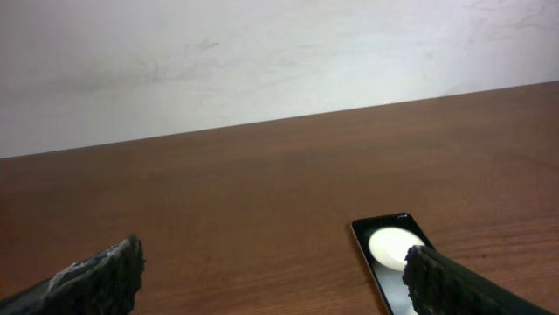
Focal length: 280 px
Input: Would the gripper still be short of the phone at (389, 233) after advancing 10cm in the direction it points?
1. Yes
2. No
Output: 1.
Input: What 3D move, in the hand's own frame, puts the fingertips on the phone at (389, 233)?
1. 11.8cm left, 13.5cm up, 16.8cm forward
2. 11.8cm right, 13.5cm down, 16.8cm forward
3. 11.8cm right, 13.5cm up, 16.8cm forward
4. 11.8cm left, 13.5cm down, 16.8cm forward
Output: 2.
